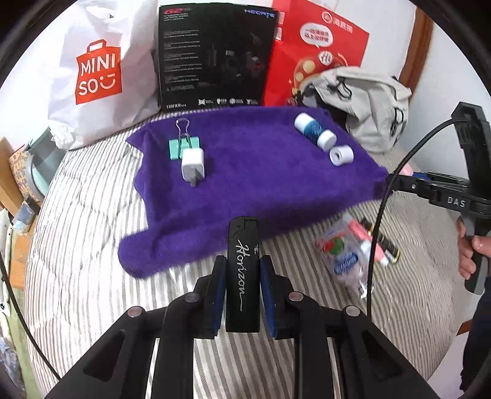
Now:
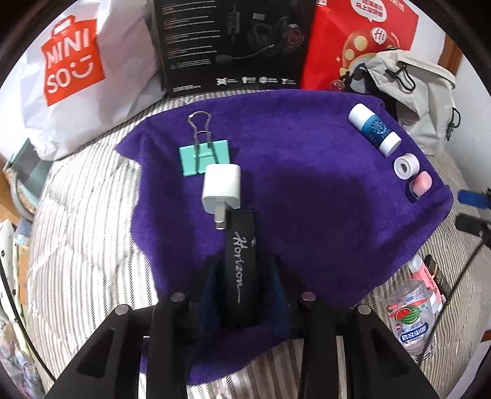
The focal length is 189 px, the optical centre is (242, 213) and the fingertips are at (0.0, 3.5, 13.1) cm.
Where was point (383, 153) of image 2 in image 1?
[321, 147]
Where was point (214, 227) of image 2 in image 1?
[189, 186]
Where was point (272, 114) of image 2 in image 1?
[233, 123]
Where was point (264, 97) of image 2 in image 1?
[228, 111]
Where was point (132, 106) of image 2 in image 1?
[136, 115]
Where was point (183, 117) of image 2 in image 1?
[173, 123]
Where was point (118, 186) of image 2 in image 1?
[124, 166]
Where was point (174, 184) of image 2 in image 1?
[164, 163]
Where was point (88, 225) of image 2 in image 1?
[99, 189]
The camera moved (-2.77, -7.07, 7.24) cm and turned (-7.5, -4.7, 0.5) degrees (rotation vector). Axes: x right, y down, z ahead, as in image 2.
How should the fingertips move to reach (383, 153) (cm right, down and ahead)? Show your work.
Same point in image 1: (321, 147)
Lens distortion: too large to triangulate
Depth ≈ 18.3 cm
Right of the camera ≈ 18.1 cm
Down from the camera ≈ -7.6 cm
From the fingertips = (right, down, depth) - fingertips = (18.1, -7.6, 18.3) - (0.0, 3.5, 13.1) = (18.1, -11.1, 5.2) cm
Between the fingers? no
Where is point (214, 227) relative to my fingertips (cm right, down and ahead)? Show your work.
Same point in image 1: (189, 186)
Lens distortion: small
Without the rotation = (189, 186) rotated by (7.5, 4.7, -0.5) degrees = (204, 161)
Parallax in y = 161 - 227 = -66 px
Pixels from centre = 161 - 213 = -52 px
Depth = (focal length × move down - pixels from centre × move ahead) / parallax = (189 × (-7.07) - (-52) × 7.24) / (-66) = (-1336.23 - (-376.48)) / (-66) = -959.75 / (-66) = 14.5 cm
Right of the camera = (x - centre x) × depth / focal length = (214 - 242) × 14.5 / 189 = -2.1 cm
Down from the camera = (y - centre y) × depth / focal length = (227 - 213) × 14.5 / 189 = 1.1 cm
From the fingertips = (right, down, depth) - fingertips = (-2.1, 1.1, 14.5) - (0.0, 3.5, 13.1) = (-2.1, -2.4, 1.4) cm
Between the fingers? no
